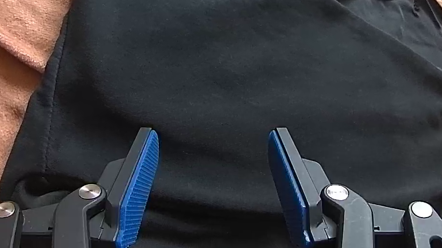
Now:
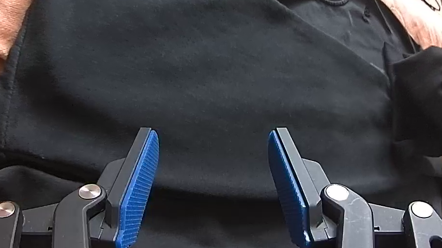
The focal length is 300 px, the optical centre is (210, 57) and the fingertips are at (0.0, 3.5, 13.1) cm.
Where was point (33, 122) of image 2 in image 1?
[79, 143]
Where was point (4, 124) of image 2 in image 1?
[45, 145]
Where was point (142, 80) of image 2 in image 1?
[201, 91]
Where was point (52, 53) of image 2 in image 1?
[97, 65]
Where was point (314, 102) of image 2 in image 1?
[377, 106]
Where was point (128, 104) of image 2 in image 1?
[189, 119]
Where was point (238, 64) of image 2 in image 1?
[299, 67]
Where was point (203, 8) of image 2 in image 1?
[259, 8]
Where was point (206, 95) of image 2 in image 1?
[270, 104]
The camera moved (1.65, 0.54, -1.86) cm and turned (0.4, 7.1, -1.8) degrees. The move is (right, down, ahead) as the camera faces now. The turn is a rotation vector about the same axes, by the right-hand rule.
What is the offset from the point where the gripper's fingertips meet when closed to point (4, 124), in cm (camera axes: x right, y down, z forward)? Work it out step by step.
In image 1: (45, 145)
Lens distortion: large, but it mostly cancels out here
With the camera's turn undone = (45, 145) rotated by (-0.4, -7.1, 1.8) degrees = (-11, 148)
Shift in y = 148 − 124 = 24 px
Pixels from centre = 148 − 57 = 91 px
Depth = (focal length × move down − pixels from centre × move ahead) / shift = (300 × 0.54 − 91 × (-1.86)) / 24 = (162 − (-169.26)) / 24 = 331.26 / 24 = 13.8 cm
Right of the camera ≈ -11.7 cm
Down from the camera ≈ 3.8 cm
Offset = (right, down, depth) − fingertips = (-11.7, 3.8, 13.8) − (0.0, 3.5, 13.1) = (-11.7, 0.3, 0.7) cm
Between the fingers? no
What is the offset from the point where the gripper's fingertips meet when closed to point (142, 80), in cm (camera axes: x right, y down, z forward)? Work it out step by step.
In image 1: (201, 91)
Lens distortion: too large to triangulate
Depth ≈ 19.1 cm
Right of the camera = (x − centre x) × depth / focal length = (142 − 210) × 19.1 / 300 = -4.3 cm
Down from the camera = (y − centre y) × depth / focal length = (80 − 57) × 19.1 / 300 = 1.5 cm
Offset = (right, down, depth) − fingertips = (-4.3, 1.5, 19.1) − (0.0, 3.5, 13.1) = (-4.3, -2.0, 6.0) cm
Between the fingers? no
